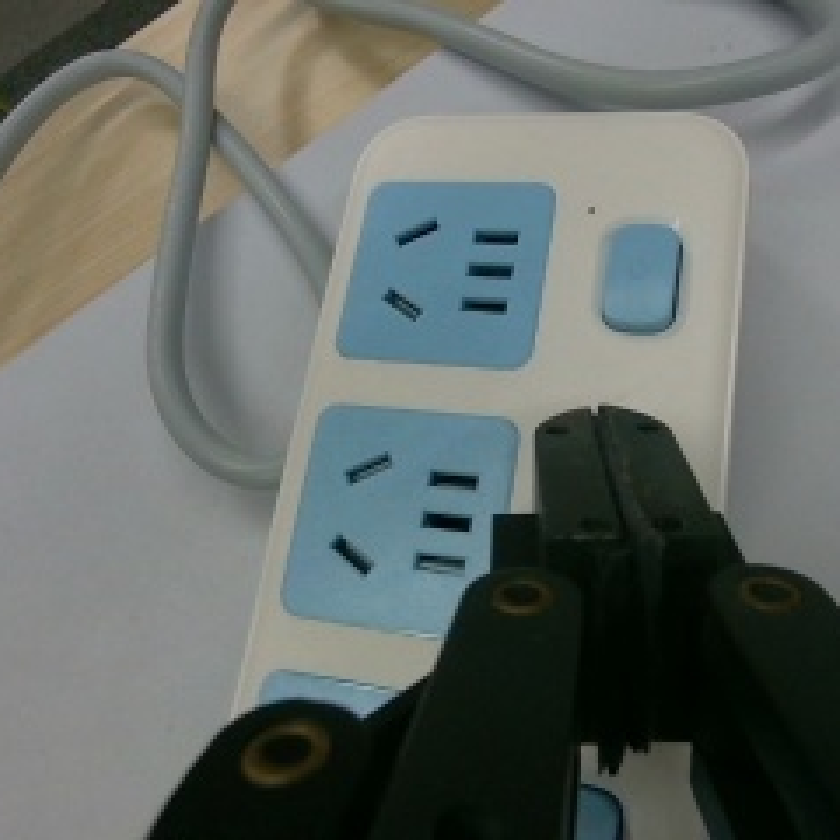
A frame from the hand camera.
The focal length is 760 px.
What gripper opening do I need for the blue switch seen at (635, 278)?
Something like 1.2 cm.
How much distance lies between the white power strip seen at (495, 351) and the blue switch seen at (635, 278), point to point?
Close to 2.5 cm.
